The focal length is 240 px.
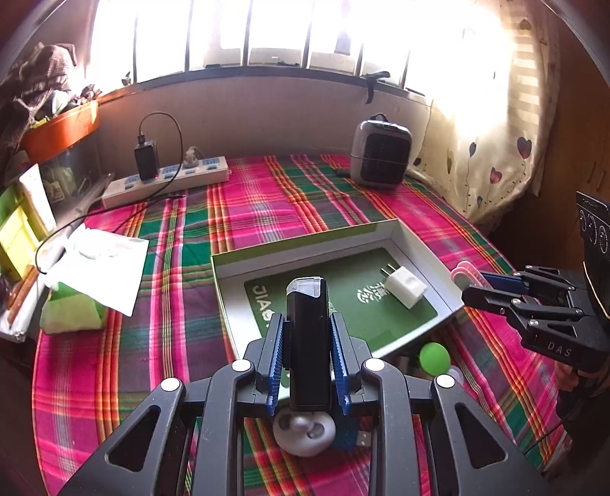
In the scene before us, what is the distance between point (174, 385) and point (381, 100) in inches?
27.31

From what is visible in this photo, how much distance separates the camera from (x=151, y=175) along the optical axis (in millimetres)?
349

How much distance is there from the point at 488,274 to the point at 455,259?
0.567ft

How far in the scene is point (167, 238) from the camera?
279 millimetres

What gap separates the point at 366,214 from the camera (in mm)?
370

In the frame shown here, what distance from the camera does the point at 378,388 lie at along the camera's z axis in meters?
0.069

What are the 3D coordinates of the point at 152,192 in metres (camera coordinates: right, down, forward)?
(-0.274, -0.121, 0.347)

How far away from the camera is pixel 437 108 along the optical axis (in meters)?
0.483

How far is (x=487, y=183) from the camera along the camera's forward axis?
49.7 centimetres

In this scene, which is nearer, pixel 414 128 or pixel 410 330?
pixel 410 330

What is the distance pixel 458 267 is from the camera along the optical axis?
0.165 meters

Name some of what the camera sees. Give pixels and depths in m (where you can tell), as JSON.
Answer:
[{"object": "blue USB stick", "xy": [349, 439], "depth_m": 0.133}, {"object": "clear cap", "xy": [305, 288]}, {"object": "white charger plug", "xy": [404, 286], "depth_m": 0.235}, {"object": "green open box", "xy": [305, 244], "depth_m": 0.260}]

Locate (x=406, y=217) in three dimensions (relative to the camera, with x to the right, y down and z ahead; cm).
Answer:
(18.0, -7.4, 38.2)

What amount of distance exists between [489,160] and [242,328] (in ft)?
2.418

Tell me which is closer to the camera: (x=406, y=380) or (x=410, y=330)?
(x=406, y=380)

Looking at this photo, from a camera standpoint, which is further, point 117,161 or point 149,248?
point 117,161

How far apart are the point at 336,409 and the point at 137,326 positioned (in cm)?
20.1

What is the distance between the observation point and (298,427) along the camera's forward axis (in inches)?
5.07
